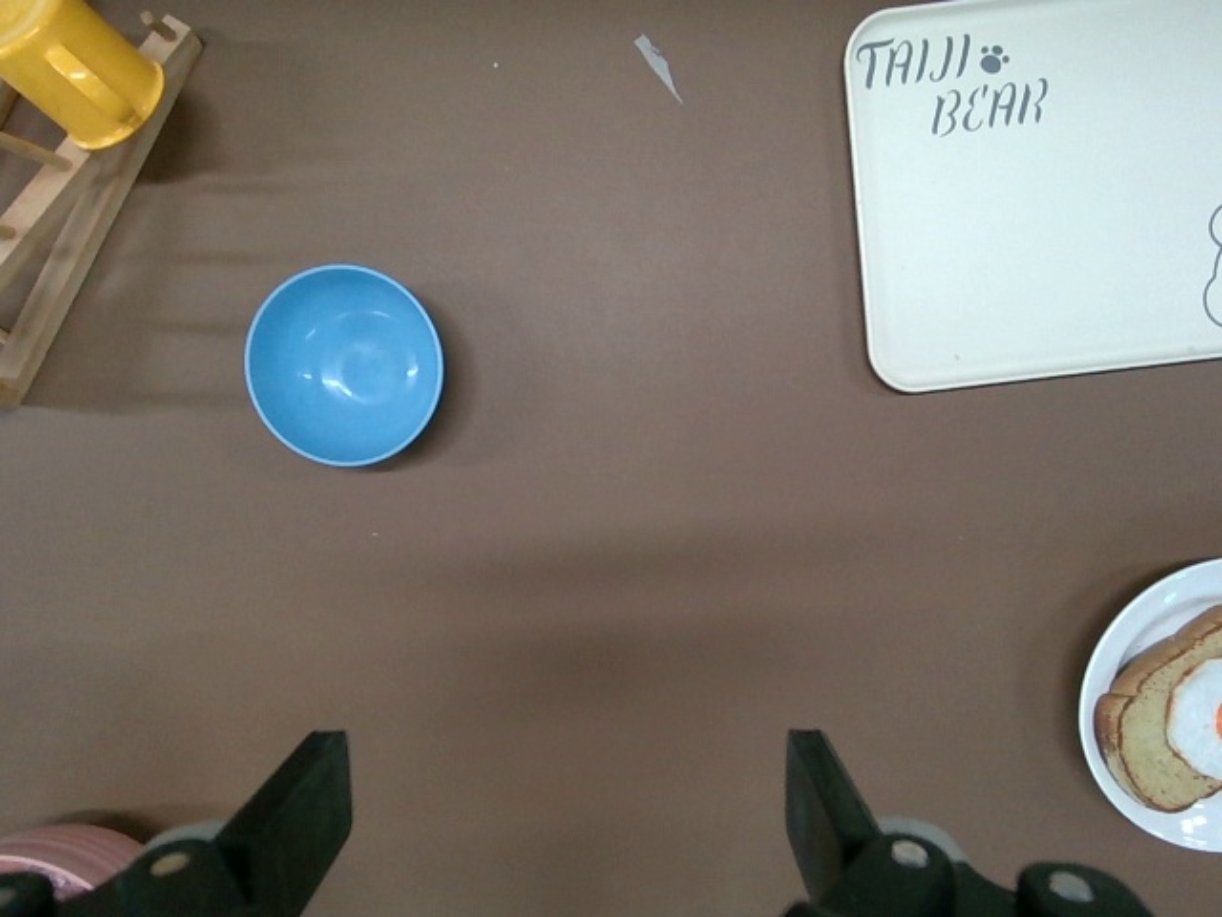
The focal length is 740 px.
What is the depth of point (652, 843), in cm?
57.8
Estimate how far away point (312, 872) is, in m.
0.13
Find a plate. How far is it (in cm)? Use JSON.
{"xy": [1190, 591], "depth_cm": 53.8}
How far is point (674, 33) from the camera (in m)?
0.52
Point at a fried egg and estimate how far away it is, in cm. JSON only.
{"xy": [1194, 717], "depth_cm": 53.2}
